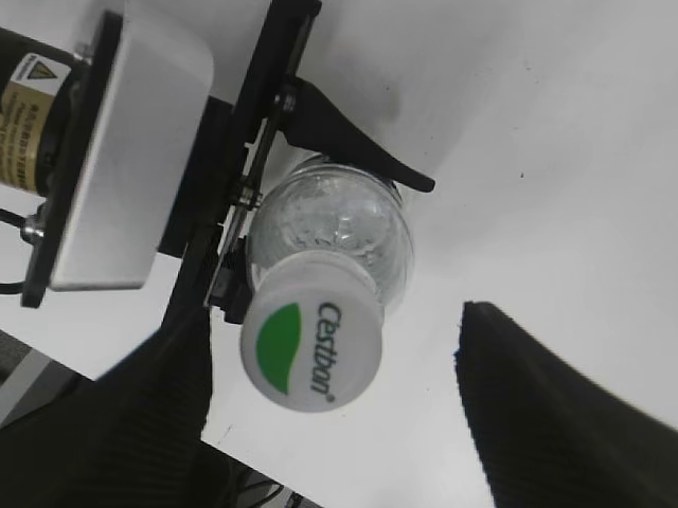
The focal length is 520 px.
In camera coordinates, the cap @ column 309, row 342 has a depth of 11.1 cm.
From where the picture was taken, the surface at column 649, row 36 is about 24.8 cm away.
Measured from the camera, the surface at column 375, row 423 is 30.8 cm away.
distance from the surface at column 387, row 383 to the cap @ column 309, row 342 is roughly 20.4 cm
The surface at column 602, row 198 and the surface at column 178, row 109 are 22.5 cm apart.
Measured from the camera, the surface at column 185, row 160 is 13.0 cm away.
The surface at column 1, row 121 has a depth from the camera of 17.3 cm.
